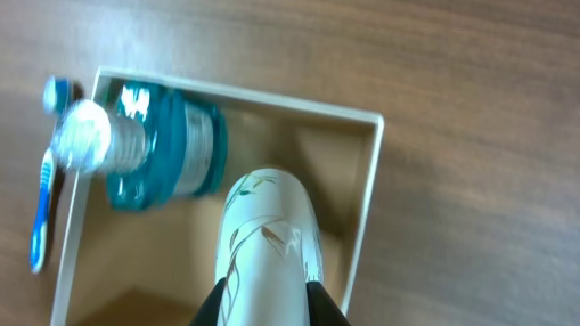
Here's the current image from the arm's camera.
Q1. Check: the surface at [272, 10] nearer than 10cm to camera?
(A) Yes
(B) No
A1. (B)

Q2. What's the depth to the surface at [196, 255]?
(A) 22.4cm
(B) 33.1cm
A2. (B)

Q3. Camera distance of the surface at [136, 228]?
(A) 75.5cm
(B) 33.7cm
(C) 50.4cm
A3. (B)

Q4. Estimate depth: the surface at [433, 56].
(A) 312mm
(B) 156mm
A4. (A)

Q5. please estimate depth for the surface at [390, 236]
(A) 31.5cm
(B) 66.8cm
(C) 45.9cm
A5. (A)

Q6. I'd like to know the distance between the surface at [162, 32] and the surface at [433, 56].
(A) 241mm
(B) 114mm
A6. (A)

